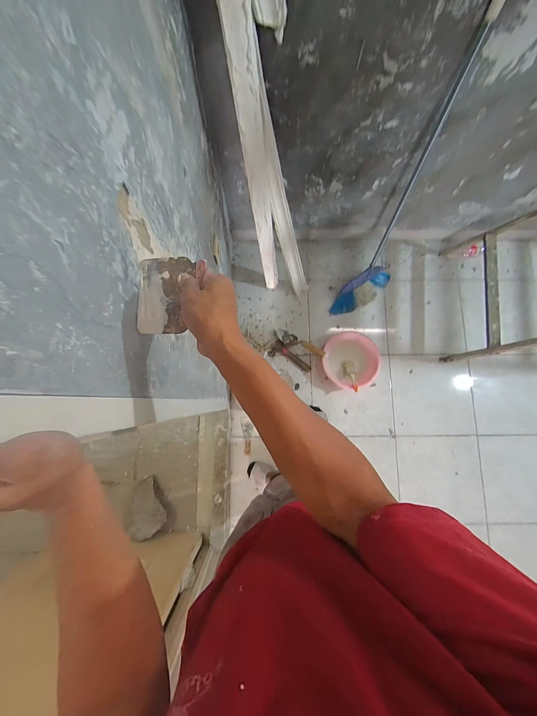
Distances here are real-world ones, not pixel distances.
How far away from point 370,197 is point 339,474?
1263 mm

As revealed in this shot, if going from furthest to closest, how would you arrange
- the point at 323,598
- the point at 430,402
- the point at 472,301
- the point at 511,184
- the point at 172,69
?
the point at 472,301
the point at 430,402
the point at 511,184
the point at 172,69
the point at 323,598

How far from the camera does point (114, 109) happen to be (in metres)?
0.315

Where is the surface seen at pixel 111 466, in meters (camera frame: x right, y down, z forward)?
(-0.762, 0.527, 1.345)

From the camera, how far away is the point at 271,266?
129.0 cm

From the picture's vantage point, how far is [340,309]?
1455 mm

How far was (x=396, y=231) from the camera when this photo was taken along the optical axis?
141.5 centimetres

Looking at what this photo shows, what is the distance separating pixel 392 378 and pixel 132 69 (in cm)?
140.8

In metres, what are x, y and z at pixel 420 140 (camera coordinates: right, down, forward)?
(0.500, -0.715, 0.912)

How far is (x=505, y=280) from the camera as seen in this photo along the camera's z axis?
1543mm

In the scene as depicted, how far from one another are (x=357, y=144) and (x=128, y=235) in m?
0.931

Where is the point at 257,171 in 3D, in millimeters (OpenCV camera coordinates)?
(-35, -575, 851)

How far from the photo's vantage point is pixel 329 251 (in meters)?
1.512

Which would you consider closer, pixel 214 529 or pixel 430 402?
pixel 214 529

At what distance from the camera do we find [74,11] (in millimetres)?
246

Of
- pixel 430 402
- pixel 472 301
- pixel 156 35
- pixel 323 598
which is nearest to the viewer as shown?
pixel 323 598

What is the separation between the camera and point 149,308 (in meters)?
0.374

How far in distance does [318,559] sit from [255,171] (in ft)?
3.171

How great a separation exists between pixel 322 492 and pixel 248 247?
140.6 centimetres

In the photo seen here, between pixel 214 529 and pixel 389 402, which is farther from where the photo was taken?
pixel 389 402

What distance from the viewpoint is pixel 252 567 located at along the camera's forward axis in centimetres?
34.0

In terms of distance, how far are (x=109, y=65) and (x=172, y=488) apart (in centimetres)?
142.7

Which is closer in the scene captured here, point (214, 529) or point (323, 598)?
point (323, 598)
